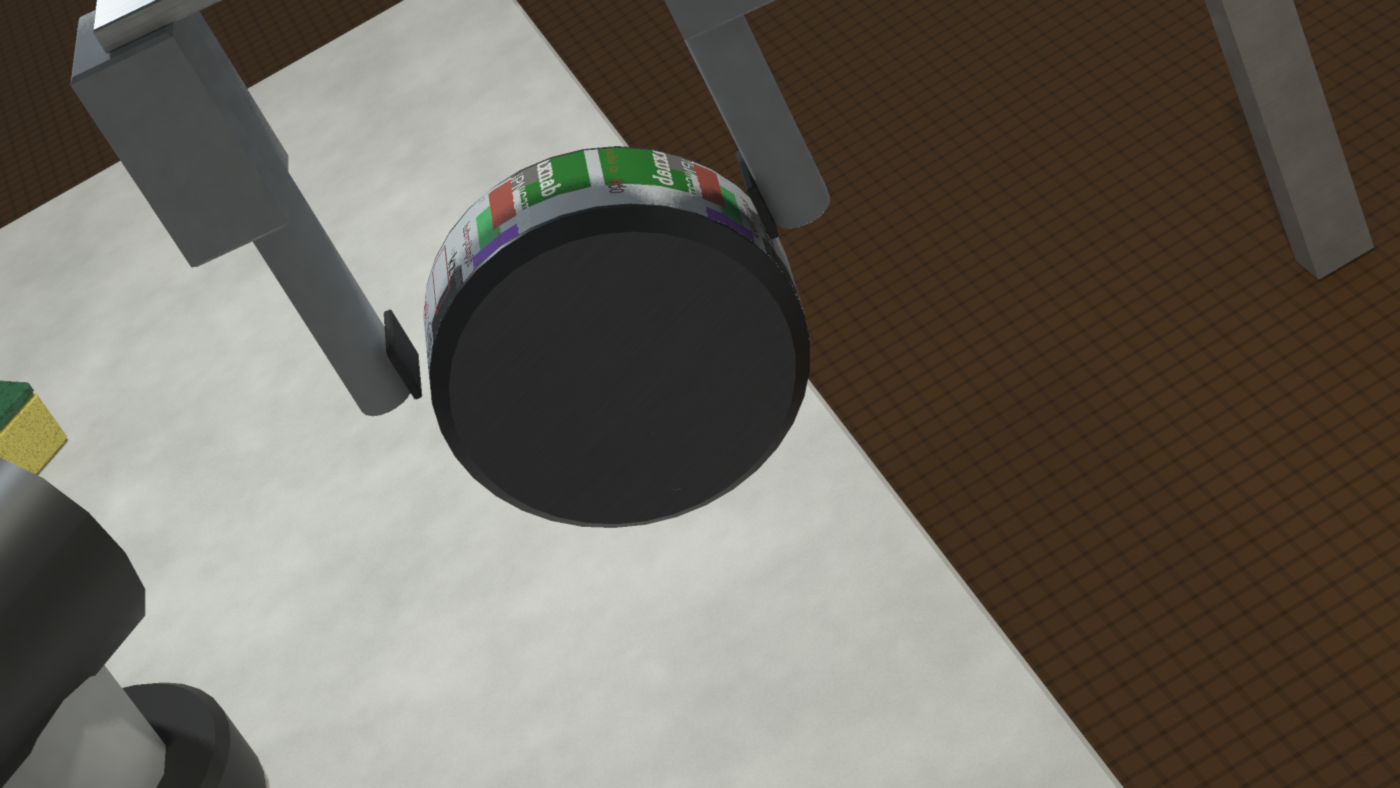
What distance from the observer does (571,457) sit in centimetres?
60.6

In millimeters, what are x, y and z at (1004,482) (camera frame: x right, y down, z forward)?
(280, 81, 2487)

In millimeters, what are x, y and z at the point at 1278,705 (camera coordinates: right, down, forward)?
(459, 247, 2144)

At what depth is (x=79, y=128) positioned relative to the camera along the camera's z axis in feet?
12.877

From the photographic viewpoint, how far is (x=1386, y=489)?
2279 mm

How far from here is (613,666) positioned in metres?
0.979

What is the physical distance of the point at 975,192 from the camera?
2.866 m

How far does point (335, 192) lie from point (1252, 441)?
1252 mm

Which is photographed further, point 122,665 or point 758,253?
point 122,665

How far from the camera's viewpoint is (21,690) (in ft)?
2.991

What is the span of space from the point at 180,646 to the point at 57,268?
370 millimetres

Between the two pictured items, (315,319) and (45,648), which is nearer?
(315,319)

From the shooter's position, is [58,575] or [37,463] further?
[37,463]

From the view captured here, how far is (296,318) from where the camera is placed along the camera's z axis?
1.265 m

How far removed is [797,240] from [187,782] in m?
2.010

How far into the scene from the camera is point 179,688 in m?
1.015

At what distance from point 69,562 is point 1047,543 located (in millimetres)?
1565
